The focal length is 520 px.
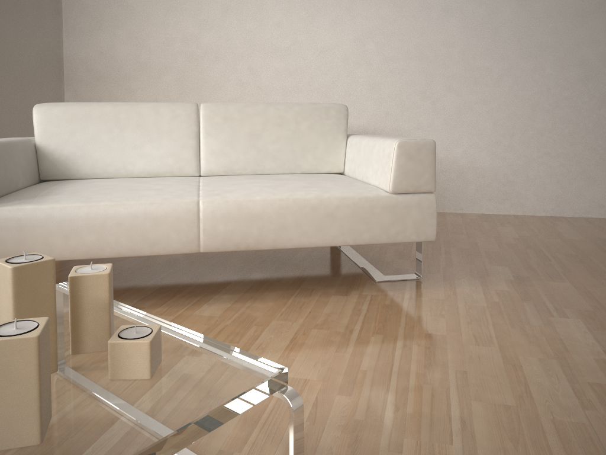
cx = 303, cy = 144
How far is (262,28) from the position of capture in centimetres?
394

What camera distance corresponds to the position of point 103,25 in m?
4.27

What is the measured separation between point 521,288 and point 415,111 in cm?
187

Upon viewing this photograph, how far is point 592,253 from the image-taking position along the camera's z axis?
252 centimetres

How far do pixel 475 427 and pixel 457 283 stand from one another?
1002 millimetres

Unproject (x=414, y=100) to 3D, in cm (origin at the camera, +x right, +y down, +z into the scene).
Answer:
(79, -31, 369)

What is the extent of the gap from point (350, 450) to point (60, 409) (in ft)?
1.88

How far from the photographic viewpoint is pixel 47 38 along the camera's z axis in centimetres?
419

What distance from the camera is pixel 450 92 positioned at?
3625 mm

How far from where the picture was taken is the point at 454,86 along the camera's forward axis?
3617 mm

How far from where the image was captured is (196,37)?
4.07m

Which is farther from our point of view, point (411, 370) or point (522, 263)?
point (522, 263)

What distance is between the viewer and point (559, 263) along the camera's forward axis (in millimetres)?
2344

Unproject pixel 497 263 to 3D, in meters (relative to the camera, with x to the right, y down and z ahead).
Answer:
(0.88, 0.54, 2.35)

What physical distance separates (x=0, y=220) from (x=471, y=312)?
62.3 inches

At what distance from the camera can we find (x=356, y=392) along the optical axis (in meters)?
1.24

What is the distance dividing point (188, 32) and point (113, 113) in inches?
73.9

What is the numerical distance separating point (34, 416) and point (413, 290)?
156 cm

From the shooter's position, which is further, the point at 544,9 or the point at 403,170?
the point at 544,9

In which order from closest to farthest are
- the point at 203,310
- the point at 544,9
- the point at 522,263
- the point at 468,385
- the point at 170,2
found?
the point at 468,385, the point at 203,310, the point at 522,263, the point at 544,9, the point at 170,2

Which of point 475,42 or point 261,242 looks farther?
point 475,42

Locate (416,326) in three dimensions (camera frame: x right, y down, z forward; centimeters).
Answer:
(36, 57, 163)

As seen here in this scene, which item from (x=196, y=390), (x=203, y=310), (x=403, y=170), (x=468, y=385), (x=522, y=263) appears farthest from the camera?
(x=522, y=263)
